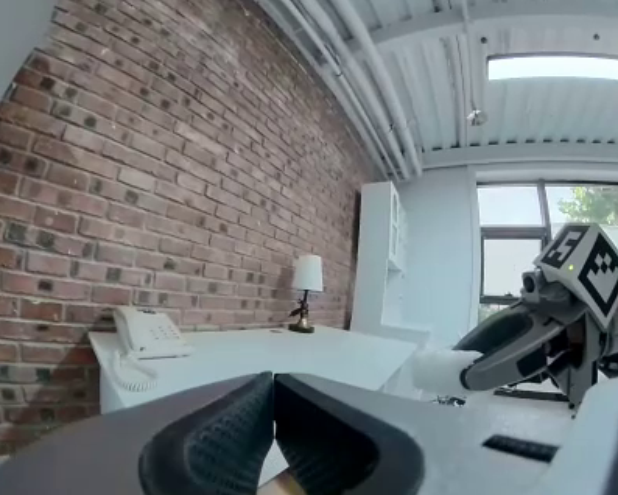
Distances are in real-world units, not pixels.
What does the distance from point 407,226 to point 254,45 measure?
236.3 centimetres

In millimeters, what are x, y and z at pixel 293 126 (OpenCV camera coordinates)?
(-73, -689, 1271)

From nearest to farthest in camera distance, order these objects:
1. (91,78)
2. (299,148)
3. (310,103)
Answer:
(91,78) → (299,148) → (310,103)

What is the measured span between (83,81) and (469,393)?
998 mm

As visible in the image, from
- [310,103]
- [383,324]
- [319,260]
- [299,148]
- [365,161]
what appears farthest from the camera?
[365,161]

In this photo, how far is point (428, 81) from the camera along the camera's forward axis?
6.228ft

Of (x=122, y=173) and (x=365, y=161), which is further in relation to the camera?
(x=365, y=161)

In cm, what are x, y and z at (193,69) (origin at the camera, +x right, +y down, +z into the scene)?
(-40.9, -69.4, 71.4)

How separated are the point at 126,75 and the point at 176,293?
28.87 inches

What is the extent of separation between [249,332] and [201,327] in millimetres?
219

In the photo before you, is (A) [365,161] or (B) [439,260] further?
(B) [439,260]

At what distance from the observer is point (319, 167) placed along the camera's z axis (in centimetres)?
152.3

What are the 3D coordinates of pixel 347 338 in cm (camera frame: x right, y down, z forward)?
(19.6, 43.7, 109.9)

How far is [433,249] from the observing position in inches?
108.88

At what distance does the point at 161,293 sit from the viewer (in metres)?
0.636

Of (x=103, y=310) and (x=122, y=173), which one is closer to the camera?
(x=103, y=310)

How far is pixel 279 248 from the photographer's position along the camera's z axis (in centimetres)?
115.6

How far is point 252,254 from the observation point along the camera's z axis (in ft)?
3.279

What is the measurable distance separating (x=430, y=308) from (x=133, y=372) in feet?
9.622

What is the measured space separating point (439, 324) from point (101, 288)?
3.041 metres

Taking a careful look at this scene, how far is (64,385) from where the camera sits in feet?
1.167

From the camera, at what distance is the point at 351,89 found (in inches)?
66.89

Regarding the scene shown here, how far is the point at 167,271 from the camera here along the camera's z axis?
2.162ft
